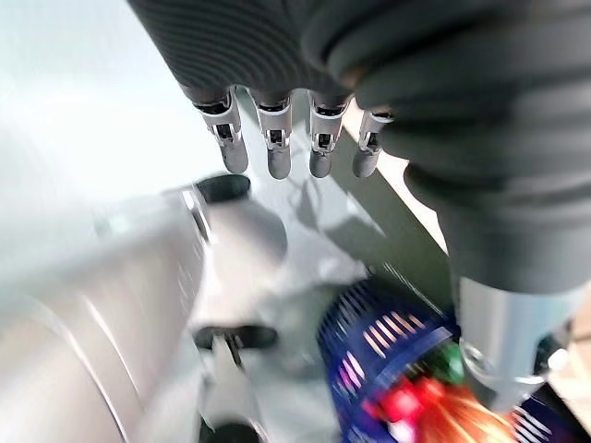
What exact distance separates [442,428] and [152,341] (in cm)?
61.0

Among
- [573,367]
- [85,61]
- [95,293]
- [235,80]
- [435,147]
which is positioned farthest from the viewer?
[85,61]

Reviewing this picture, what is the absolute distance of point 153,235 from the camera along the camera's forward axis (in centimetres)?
24.7

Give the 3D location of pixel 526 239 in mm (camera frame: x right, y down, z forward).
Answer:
(52, 0, 67)

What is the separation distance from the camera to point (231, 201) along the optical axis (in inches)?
25.85

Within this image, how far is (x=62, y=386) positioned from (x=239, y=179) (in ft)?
1.782

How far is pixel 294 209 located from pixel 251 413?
41.9 cm

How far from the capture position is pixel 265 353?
29.93 inches

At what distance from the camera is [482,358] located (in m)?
0.095

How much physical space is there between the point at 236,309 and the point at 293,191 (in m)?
0.322

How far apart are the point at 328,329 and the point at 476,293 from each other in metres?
0.574

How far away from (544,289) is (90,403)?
0.515ft

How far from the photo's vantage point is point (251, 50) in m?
0.067

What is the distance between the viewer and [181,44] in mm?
69

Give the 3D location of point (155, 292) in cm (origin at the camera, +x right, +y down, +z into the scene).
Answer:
(-9.3, 3.3, 18.6)

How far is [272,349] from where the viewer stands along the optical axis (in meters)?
0.762

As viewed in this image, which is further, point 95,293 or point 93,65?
point 93,65

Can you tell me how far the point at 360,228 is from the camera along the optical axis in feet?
2.350

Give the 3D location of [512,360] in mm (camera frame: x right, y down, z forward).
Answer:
(62, 35, 85)

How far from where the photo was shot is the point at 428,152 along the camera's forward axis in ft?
0.206

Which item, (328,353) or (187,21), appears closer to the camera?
(187,21)

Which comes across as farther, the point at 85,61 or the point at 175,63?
the point at 85,61

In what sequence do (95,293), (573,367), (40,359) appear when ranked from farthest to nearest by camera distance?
(573,367) > (95,293) > (40,359)
